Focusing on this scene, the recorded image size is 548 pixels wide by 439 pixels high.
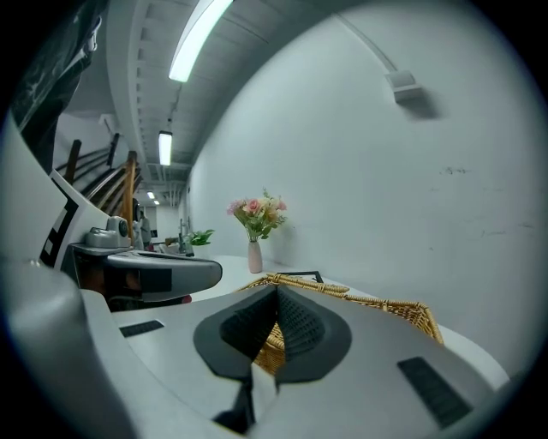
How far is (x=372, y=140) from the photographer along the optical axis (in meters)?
0.300

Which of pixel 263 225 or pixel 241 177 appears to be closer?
pixel 263 225

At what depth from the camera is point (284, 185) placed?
1.843ft

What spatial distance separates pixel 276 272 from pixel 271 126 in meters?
0.723

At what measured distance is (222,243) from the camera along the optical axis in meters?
1.156

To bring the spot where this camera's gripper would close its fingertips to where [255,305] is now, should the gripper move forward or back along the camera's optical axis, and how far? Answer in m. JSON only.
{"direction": "back", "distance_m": 0.026}

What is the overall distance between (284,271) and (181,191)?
5123mm

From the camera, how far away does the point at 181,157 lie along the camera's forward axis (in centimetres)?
281.3

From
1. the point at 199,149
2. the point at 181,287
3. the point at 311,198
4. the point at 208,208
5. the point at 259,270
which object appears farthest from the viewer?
the point at 199,149

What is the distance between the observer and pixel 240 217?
50.5cm

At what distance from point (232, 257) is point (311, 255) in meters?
0.481

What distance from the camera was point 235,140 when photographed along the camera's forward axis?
2.999ft

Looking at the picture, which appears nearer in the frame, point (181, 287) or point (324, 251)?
point (181, 287)

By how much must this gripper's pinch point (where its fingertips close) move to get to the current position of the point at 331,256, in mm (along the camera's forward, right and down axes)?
(315, 197, 70)

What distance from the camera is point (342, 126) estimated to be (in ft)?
1.166

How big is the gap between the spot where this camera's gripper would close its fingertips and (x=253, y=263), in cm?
43.5

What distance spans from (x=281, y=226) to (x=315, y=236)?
0.174 meters

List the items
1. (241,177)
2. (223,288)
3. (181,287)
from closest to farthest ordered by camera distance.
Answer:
(181,287)
(223,288)
(241,177)

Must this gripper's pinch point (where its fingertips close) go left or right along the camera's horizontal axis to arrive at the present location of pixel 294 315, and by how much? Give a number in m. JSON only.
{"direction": "right", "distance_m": 0.019}

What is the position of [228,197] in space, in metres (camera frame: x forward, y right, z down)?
(1.002, -0.392, -0.190)

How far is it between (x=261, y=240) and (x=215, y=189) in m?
0.896

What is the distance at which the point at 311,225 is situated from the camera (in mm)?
477

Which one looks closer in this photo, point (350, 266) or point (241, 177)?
point (350, 266)

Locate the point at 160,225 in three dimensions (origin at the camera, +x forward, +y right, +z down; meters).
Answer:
(3.640, -4.052, 0.165)

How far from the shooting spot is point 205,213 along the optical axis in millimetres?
1546

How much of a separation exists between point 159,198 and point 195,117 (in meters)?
3.536

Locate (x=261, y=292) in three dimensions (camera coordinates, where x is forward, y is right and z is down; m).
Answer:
(0.095, -0.012, 0.057)
